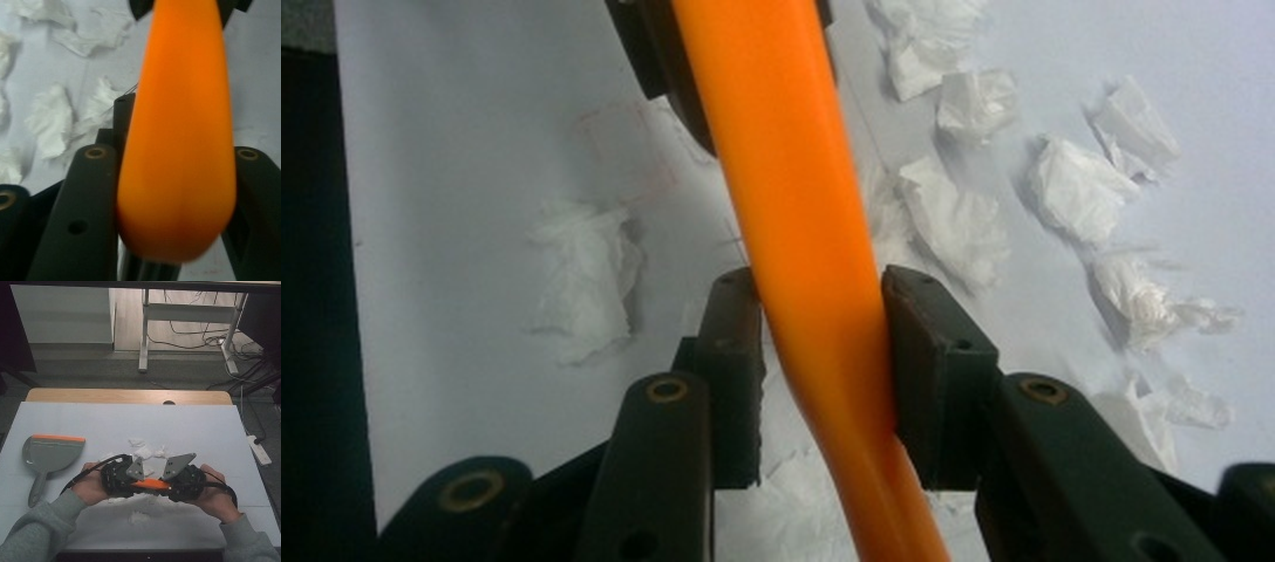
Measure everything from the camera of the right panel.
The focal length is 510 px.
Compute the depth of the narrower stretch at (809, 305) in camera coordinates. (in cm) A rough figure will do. 9 cm.
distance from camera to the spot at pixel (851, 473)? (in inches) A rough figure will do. 4 in.
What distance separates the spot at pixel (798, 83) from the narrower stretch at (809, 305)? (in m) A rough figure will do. 0.04 m.
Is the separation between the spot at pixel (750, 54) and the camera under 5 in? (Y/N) Y.
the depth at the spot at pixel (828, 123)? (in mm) 81 mm.
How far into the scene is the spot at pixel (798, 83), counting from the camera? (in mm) 79 mm.
